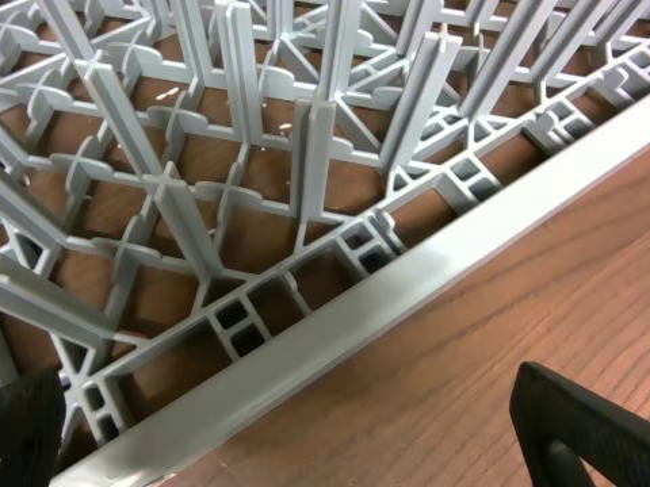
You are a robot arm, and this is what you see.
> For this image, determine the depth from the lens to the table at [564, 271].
22.5 centimeters.
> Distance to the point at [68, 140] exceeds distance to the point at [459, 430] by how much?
3.5 centimeters.
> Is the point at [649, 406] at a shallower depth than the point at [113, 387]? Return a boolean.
False
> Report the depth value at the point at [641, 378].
20.7 centimeters.
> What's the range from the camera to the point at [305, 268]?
21.1 centimeters.
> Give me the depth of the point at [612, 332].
21.5 centimeters.
